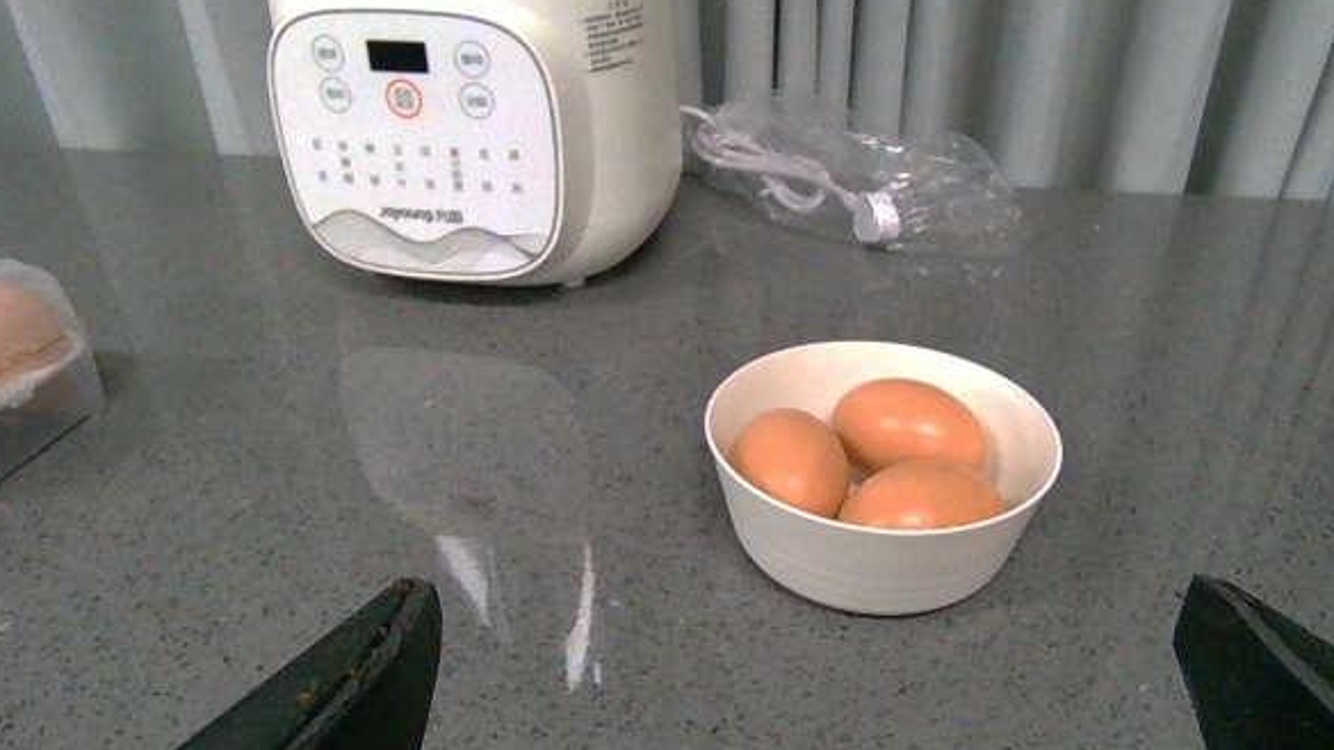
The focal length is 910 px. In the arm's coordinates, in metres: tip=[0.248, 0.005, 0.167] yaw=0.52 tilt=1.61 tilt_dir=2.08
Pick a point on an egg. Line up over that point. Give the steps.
Egg: pixel (785, 452)
Going straight down, the gripper lands: below the picture
Offset right in the picture ≈ 0.013 m
Offset up in the picture ≈ 0.182 m
Picture right, in the arm's axes = (cos(yaw), sin(yaw)) = (cos(0.52), sin(0.52)) = (0.868, 0.497)
Picture up, in the arm's axes = (-sin(yaw), cos(yaw)) = (-0.497, 0.868)
Move = offset right * picture right + offset up * picture up = 0.013 * (0.868, 0.497) + 0.182 * (-0.497, 0.868) = (-0.079, 0.164) m
Goal = tip + move = (0.248, 0.005) + (-0.079, 0.164) = (0.169, 0.169) m
Length of the move = sqrt((-0.079)^2 + 0.164^2) = 0.182 m
Lined up before the move (within 0.02 m)? 0.182 >= 0.02, so no
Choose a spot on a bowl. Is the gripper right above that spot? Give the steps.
Bowl: pixel (860, 571)
Going straight down, the gripper lands: below the picture
Offset right in the picture ≈ 0.033 m
Offset up in the picture ≈ 0.141 m
Picture right, in the arm's axes = (cos(yaw), sin(yaw)) = (cos(0.52), sin(0.52)) = (0.868, 0.497)
Picture up, in the arm's axes = (-sin(yaw), cos(yaw)) = (-0.497, 0.868)
Move = offset right * picture right + offset up * picture up = 0.033 * (0.868, 0.497) + 0.141 * (-0.497, 0.868) = (-0.041, 0.139) m
Goal = tip + move = (0.248, 0.005) + (-0.041, 0.139) = (0.207, 0.144) m
Length of the move = sqrt((-0.041)^2 + 0.139^2) = 0.145 m
Lined up (within 0.02 m)? 0.145 >= 0.02, so no
